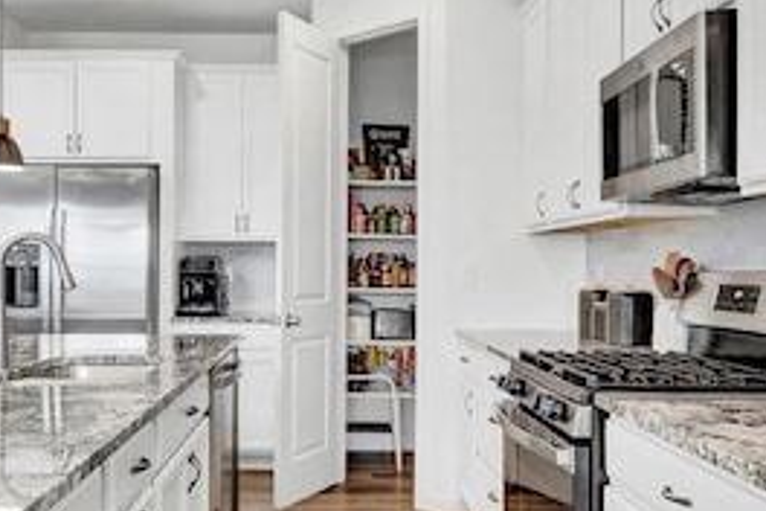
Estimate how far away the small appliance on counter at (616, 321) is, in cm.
333.3
